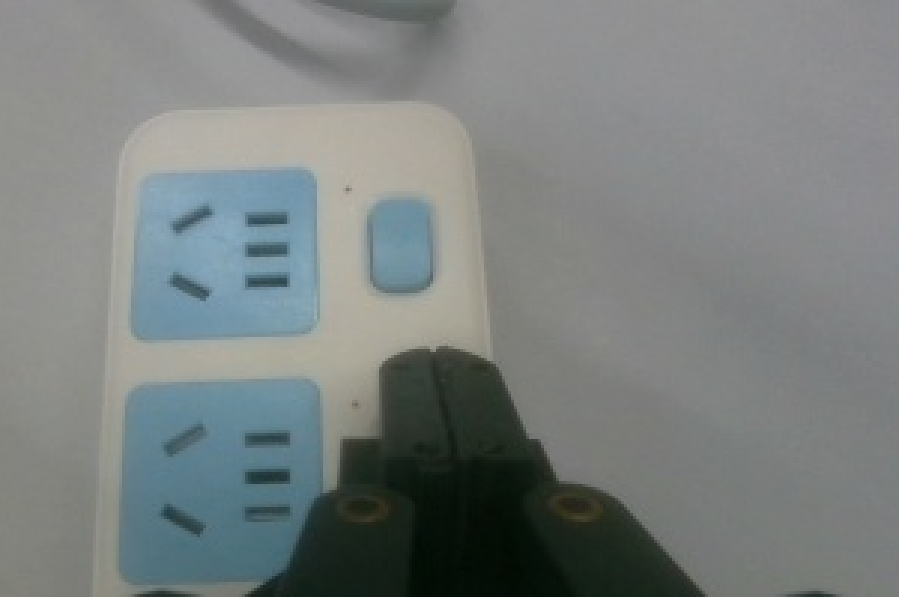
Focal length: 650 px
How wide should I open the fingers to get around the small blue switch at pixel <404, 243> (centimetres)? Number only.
1.1
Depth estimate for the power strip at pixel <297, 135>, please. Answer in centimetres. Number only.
12.8
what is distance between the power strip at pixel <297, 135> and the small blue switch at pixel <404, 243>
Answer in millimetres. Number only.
32
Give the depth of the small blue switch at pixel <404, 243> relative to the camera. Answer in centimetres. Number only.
12.1
